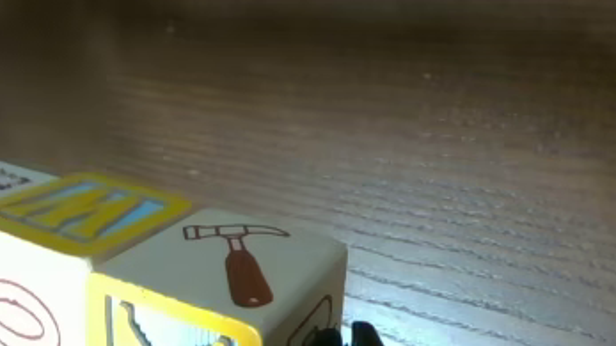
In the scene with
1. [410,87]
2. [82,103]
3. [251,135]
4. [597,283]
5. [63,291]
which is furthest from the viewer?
[82,103]

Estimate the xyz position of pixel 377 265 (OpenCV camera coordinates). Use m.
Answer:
(0.024, 0.032, 0.201)

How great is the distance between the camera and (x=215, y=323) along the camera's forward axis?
0.082 meters

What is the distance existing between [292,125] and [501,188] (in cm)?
7.7

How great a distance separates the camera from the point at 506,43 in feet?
0.589

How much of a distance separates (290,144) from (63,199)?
4.19 inches

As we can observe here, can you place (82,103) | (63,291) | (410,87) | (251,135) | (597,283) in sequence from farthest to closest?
(82,103)
(251,135)
(410,87)
(597,283)
(63,291)

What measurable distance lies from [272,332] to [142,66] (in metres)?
0.180

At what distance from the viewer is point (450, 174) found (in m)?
0.189

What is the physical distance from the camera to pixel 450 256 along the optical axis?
7.49 inches

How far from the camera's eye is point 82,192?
0.120 metres

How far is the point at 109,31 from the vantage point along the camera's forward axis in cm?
24.4

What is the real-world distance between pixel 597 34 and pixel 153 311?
151 mm

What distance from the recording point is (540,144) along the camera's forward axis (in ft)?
0.580

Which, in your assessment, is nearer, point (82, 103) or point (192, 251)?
point (192, 251)

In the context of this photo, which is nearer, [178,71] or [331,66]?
[331,66]

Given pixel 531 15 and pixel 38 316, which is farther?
pixel 531 15

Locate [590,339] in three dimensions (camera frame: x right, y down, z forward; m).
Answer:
(0.087, 0.051, 0.174)

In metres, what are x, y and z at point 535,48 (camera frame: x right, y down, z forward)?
(0.071, -0.039, 0.176)

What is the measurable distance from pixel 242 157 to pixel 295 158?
0.88 inches

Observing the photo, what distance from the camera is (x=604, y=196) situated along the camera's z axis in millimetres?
170

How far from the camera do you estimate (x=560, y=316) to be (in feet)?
0.580
